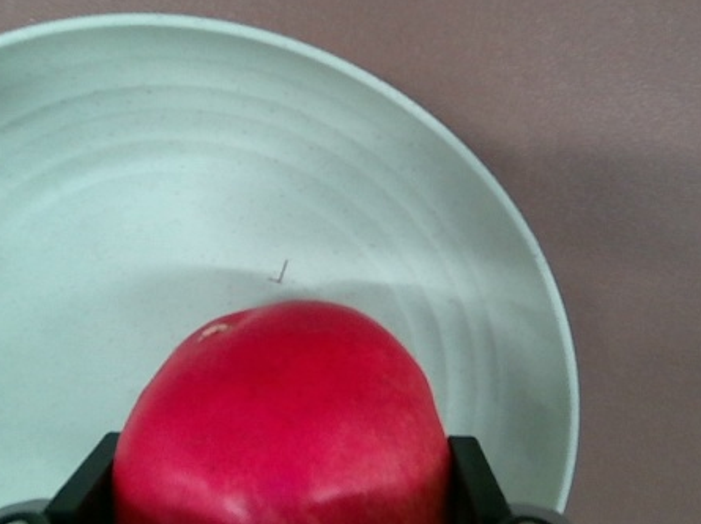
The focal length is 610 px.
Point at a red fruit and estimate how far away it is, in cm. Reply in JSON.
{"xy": [281, 469], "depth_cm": 11.2}
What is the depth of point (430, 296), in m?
0.180
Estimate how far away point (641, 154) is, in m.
0.178
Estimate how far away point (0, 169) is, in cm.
16.7
